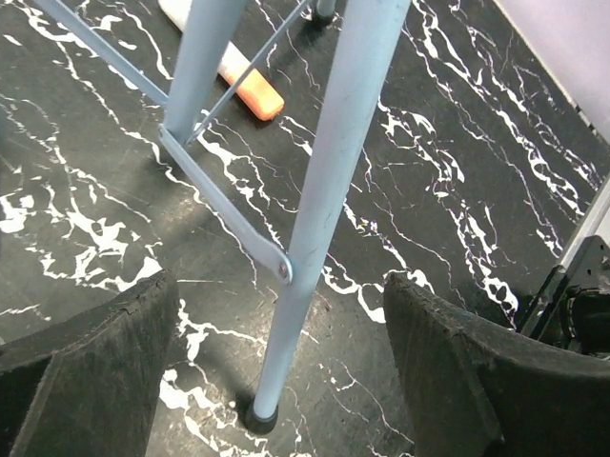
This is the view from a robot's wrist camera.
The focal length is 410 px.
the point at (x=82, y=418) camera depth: 77 millimeters
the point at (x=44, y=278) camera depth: 227 millimeters
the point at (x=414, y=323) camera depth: 115 millimeters
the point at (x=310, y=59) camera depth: 349 millimeters
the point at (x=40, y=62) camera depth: 255 millimeters
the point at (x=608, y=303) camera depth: 356 millimeters
